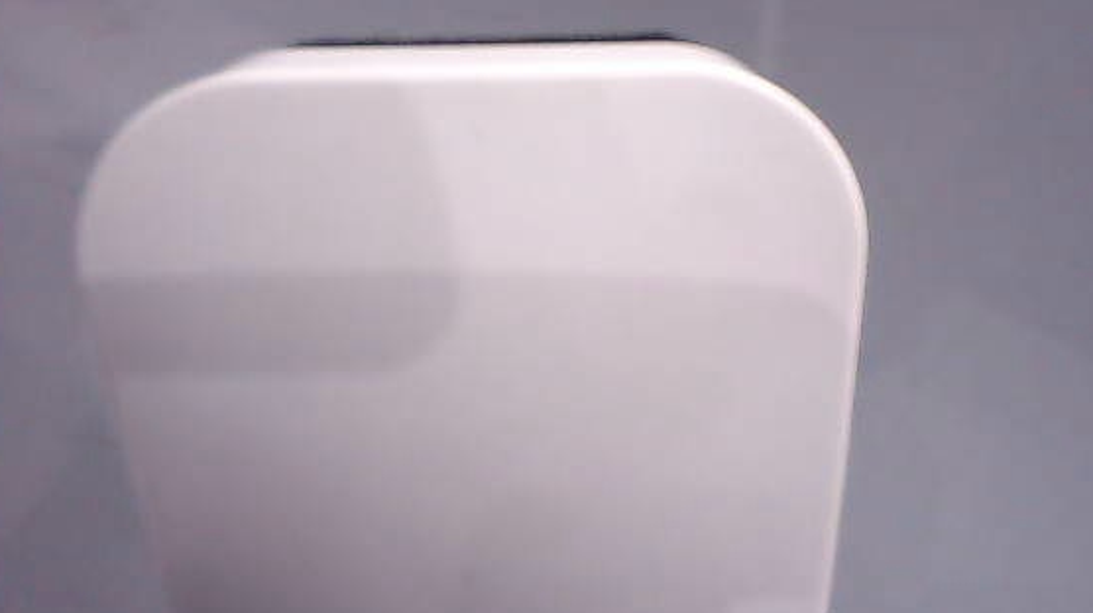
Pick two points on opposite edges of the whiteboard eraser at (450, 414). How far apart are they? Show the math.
Real size ≈ 6.2 cm
Edge pixels: (121, 427), (852, 399)
Size in the image = √((852 − 121)² + (427 − 399)²) = 732 px
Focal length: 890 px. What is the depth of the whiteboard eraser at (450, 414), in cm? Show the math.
Depth = focal length × real size / size in the image = 890 × 6.2 / 732 = 7.5 cm
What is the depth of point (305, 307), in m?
0.072
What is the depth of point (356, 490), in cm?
7.8
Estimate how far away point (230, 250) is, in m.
0.070
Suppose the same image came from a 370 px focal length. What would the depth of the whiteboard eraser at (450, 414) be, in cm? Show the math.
Depth = focal length × real size / size in the image = 370 × 6.2 / 732 = 3.1 cm
